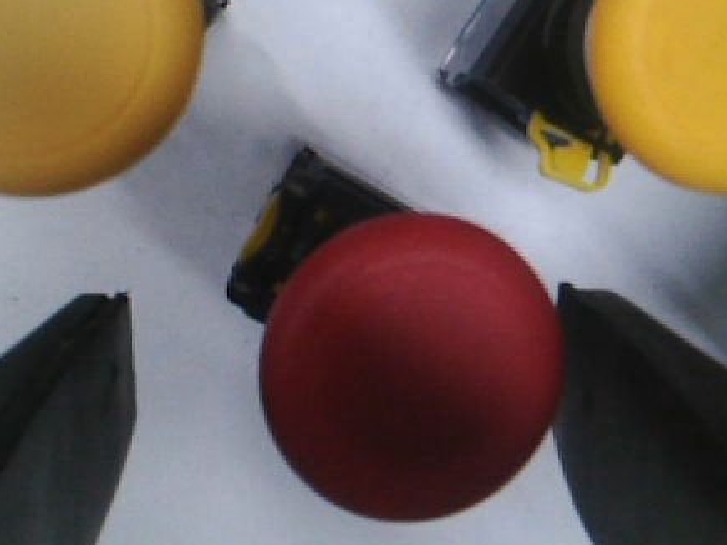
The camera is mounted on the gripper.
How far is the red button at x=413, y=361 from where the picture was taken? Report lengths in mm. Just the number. 99
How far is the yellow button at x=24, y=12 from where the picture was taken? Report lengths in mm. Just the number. 89
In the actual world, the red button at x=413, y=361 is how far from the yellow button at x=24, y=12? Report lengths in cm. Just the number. 6.0
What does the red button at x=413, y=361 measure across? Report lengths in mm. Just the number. 38
